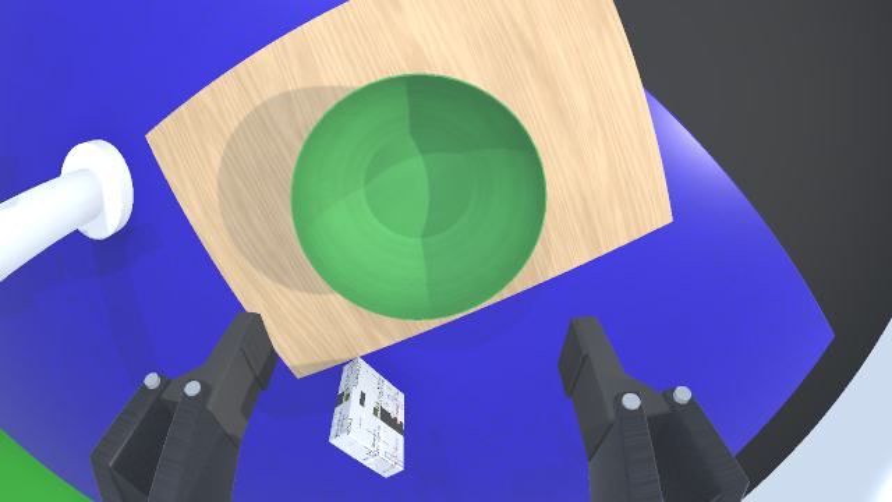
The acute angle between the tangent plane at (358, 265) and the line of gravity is 37°.
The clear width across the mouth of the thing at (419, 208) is 15 cm.
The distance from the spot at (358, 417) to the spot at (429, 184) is 19 cm.
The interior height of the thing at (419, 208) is 5 cm.
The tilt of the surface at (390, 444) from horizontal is 90°.
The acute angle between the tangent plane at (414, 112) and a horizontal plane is 38°.
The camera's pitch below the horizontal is 67°.
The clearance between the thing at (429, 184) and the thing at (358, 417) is 9 cm.
